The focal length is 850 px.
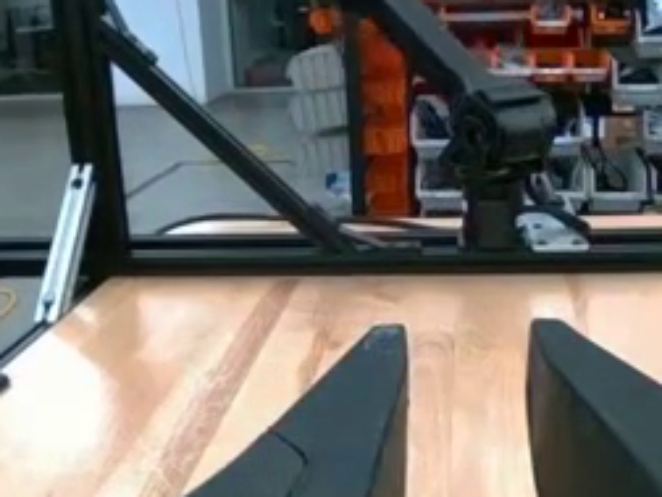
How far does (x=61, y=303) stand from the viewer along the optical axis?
72.5cm

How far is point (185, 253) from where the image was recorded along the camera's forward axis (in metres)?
0.815

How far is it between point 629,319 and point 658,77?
1.648 m

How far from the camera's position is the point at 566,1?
2176 mm

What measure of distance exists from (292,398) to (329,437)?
48.6 cm

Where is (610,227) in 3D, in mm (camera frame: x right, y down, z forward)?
(281, -22, 837)

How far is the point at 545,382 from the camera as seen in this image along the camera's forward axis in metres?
0.093

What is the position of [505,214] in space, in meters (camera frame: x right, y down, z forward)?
(0.158, -0.031, 0.759)

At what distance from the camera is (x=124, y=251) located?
81.3cm

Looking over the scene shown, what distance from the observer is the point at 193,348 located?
2.086 feet

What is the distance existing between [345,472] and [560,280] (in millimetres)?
702

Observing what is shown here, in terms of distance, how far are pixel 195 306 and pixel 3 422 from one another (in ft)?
0.687

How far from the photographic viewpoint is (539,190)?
79.4 centimetres

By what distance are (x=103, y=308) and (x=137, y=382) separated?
159 mm

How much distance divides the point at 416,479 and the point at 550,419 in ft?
1.243

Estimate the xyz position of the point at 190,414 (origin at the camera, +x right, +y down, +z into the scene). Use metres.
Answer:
(-0.086, 0.102, 0.536)

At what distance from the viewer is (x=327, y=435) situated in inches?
2.91

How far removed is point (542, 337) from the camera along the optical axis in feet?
0.331
